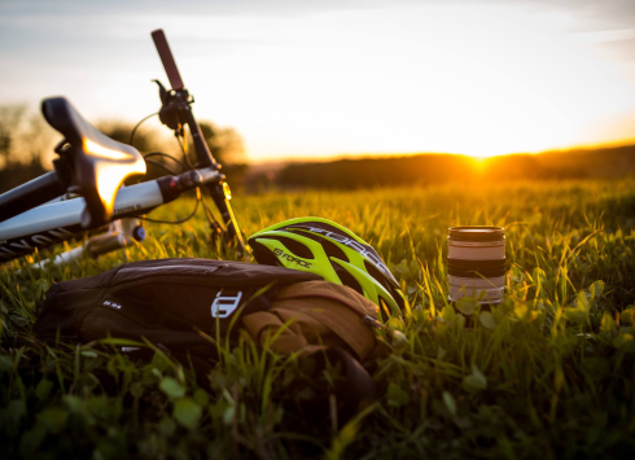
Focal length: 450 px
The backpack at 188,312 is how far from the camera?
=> It's 65.0 cm away.
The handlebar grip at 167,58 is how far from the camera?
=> It's 105.9 cm away.
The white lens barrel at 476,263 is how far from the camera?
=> It's 68.5 cm away.
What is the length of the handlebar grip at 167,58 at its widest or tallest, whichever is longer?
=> 14.7 cm.
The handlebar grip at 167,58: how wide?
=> That'd be about 3.0 cm.
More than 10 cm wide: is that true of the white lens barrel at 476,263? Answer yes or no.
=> No.
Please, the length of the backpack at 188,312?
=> It's about 46.7 cm long.
